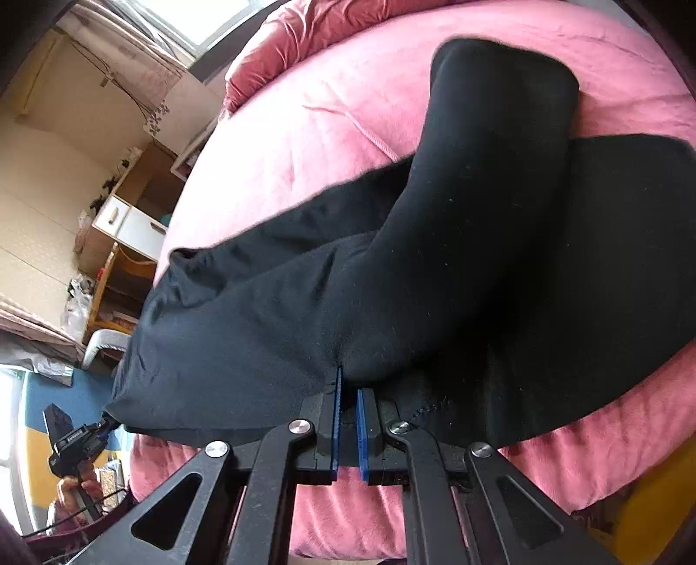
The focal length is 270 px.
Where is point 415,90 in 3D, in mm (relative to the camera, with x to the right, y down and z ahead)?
(78, -242, 226)

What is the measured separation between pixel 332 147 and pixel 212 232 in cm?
20.5

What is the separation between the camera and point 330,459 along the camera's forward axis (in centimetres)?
6.5

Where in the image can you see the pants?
(435, 260)

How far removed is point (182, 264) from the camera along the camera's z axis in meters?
0.26

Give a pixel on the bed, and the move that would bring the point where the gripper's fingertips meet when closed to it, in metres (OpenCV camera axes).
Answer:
[305, 130], offset (-0.059, -0.277, 0.185)

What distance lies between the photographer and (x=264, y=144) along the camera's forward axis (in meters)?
0.38

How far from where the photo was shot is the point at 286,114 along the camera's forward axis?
15.64 inches

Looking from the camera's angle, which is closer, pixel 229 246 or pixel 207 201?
pixel 229 246

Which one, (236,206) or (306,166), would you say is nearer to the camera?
(306,166)

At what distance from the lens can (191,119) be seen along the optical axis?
1280 mm

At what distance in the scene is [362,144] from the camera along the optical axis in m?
0.23

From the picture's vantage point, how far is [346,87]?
0.32 metres

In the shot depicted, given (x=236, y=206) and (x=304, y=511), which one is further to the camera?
(x=236, y=206)

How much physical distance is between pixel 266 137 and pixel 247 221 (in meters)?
0.22

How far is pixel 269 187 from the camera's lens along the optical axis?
29.1 cm

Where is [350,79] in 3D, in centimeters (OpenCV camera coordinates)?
(0.7, -37.4, 33.1)

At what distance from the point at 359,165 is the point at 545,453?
24.8cm

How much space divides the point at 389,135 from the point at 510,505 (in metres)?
0.27
